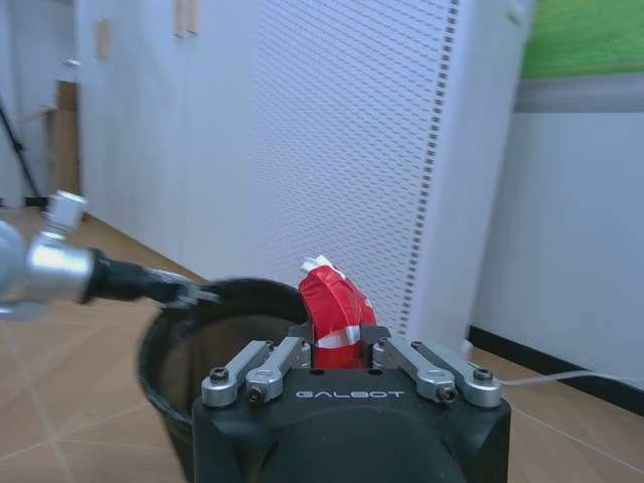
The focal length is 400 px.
Between the point at [96, 221] and the bin at [202, 343], the one that lies farther from the camera is the point at [96, 221].
Between the point at [31, 456] and the point at [598, 28], the one that lies farther from the camera is the point at [598, 28].
Between the point at [541, 330] and the point at [313, 30], the one that lies farther from the camera is the point at [541, 330].
Between the point at [55, 364] and the point at [235, 194], the one that lies farther from the camera is the point at [235, 194].
A straight line from the bin at [202, 343] to the point at [541, 330] would be 92.9 cm long.
